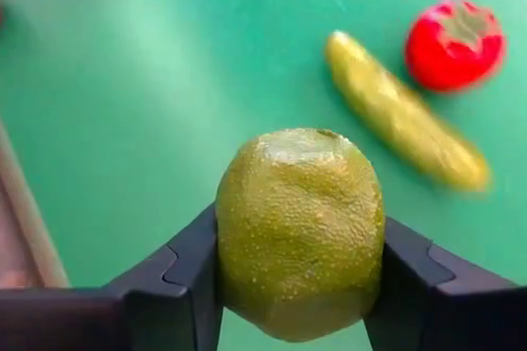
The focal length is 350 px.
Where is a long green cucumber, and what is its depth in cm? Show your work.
Pixel: (408, 111)
Edges: (324, 51), (480, 191)
Size in pixels = √((480 - 324)² + (191 - 51)²) = 210 px
Actual size ≈ 16.5 cm
Distance from the camera = focal length × actual size / size in pixels = 350 × 16.5 / 210 = 27.5 cm
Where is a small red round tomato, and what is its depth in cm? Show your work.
Pixel: (452, 43)
Edges: (455, 1), (455, 91)
Size in pixels = 91 - 1 = 90 px
Actual size ≈ 6.5 cm
Distance from the camera = focal length × actual size / size in pixels = 350 × 6.5 / 90 = 25.3 cm
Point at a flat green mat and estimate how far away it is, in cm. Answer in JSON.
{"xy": [168, 97], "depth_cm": 32.9}
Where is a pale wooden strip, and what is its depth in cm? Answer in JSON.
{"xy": [13, 188], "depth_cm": 32.8}
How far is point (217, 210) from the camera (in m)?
0.089
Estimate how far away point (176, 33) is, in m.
0.342
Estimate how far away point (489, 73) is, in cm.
25.6
